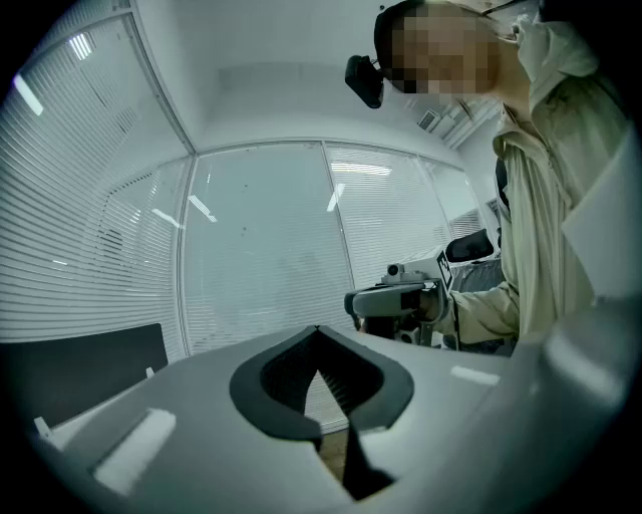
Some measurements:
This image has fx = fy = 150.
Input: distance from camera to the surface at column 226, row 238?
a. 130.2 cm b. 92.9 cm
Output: b
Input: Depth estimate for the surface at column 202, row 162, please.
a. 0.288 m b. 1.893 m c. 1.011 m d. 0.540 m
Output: c
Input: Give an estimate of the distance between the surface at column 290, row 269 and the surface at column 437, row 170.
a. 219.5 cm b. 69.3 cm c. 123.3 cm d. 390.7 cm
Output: a
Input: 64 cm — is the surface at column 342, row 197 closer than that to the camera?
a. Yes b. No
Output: b
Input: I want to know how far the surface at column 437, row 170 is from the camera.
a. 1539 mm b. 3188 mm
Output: a
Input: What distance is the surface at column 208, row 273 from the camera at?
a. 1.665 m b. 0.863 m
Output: b
